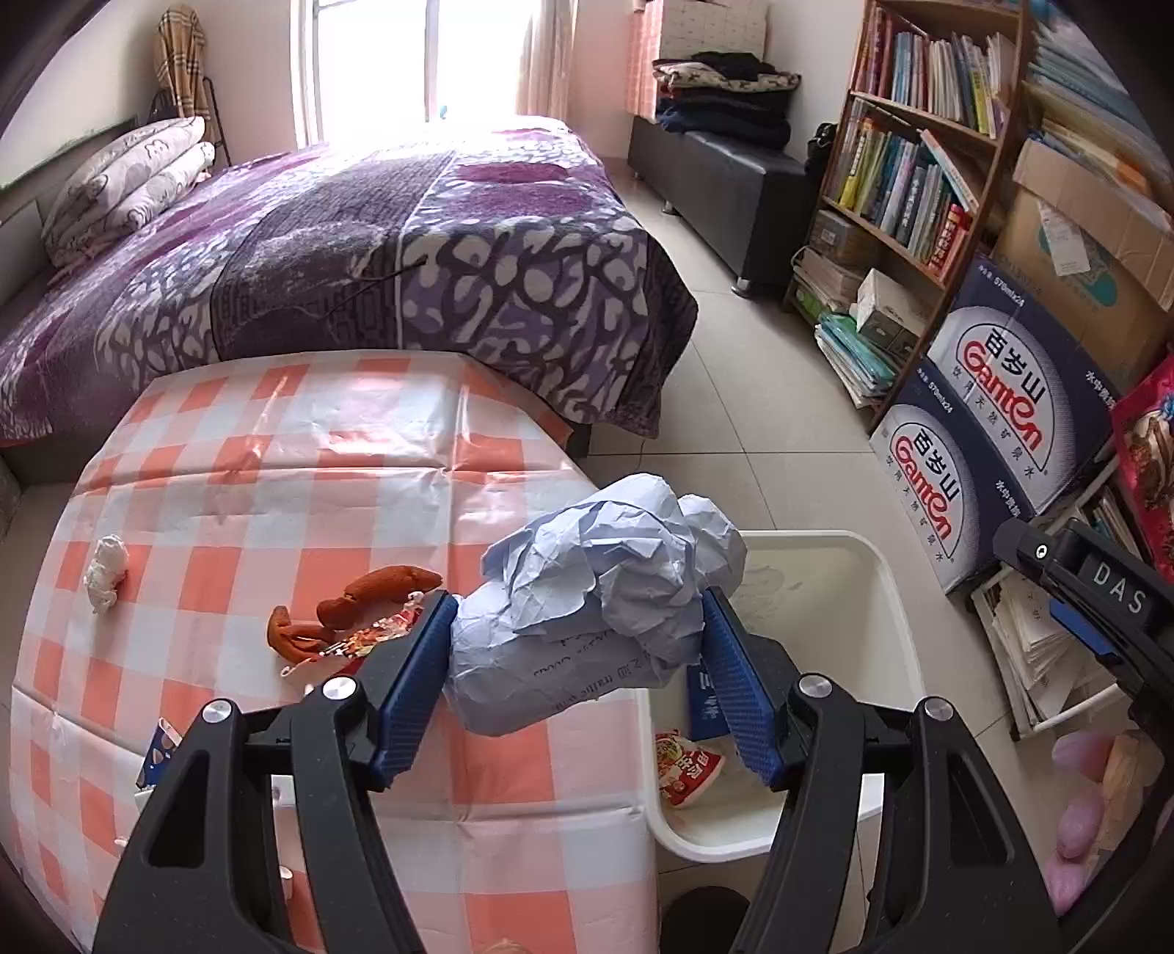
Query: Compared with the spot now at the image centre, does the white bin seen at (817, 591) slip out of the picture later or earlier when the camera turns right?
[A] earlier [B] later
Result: B
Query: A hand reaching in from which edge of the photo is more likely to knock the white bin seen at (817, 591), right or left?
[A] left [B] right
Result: B
